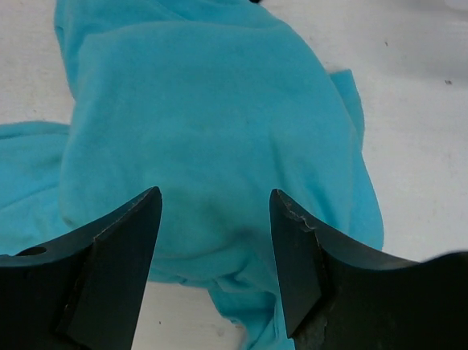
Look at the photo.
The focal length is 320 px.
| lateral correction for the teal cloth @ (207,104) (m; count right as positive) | -0.007 |
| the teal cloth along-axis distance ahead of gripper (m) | 0.066 |
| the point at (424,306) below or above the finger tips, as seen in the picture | below |
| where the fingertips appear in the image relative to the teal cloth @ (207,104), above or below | below |
